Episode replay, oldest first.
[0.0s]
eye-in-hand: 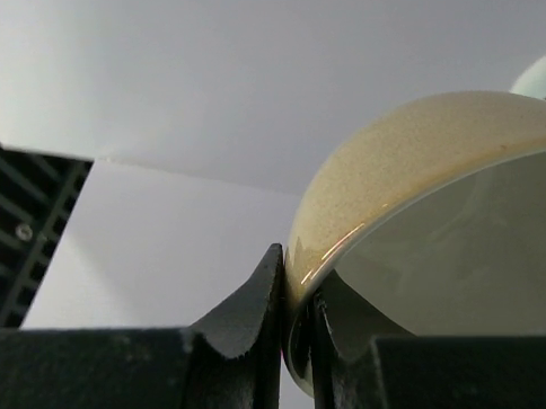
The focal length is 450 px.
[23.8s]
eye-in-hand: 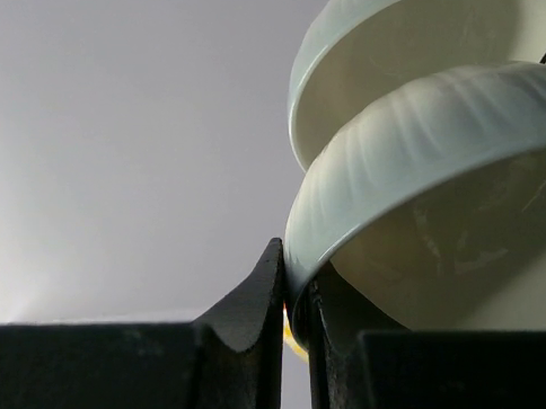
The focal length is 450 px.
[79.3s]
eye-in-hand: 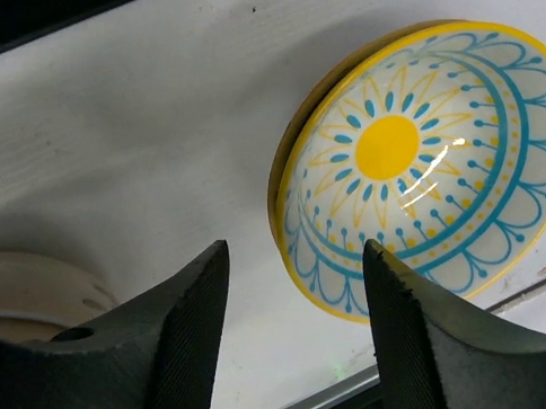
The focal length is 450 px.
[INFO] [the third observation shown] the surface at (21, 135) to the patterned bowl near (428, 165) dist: 17.2 centimeters
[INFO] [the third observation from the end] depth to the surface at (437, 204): 15.8 centimeters
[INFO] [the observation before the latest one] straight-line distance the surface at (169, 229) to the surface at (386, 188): 62.0 centimeters
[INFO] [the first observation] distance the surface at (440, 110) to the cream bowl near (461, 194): 6.7 centimeters
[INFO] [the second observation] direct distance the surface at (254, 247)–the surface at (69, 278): 35.5 centimeters
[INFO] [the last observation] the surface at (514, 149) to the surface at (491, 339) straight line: 13.6 centimeters
